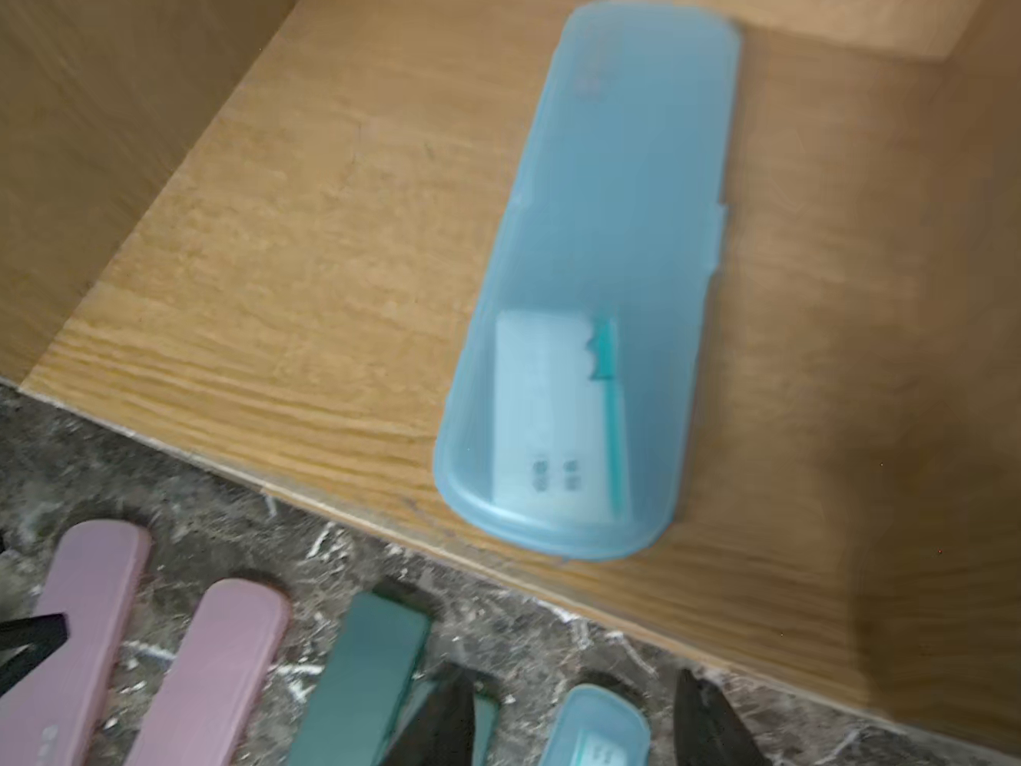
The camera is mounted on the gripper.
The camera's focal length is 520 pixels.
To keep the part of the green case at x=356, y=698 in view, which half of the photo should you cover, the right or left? right
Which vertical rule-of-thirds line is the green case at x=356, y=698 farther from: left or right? right
